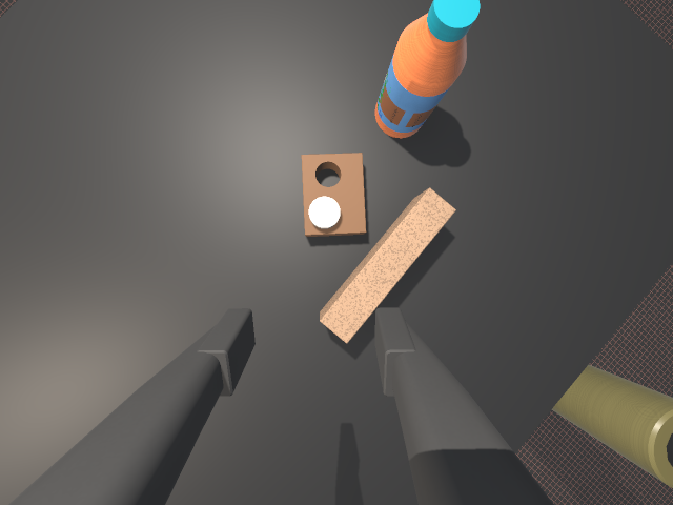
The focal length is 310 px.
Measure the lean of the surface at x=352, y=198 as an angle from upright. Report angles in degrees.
90
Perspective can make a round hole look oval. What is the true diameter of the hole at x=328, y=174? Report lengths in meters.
0.026
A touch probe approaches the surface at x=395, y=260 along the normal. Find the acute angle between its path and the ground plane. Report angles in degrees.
90
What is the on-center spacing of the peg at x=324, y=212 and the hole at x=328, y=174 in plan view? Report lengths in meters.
0.040
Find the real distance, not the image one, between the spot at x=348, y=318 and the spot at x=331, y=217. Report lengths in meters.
0.098
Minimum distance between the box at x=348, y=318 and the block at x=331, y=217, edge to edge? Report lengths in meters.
0.017
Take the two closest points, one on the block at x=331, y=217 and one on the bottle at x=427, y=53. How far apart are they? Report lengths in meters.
0.042
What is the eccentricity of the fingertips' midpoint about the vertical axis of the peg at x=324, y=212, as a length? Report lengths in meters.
0.071
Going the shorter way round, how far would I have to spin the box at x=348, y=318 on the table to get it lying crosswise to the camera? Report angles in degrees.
50
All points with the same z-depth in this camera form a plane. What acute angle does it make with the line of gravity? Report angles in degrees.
87
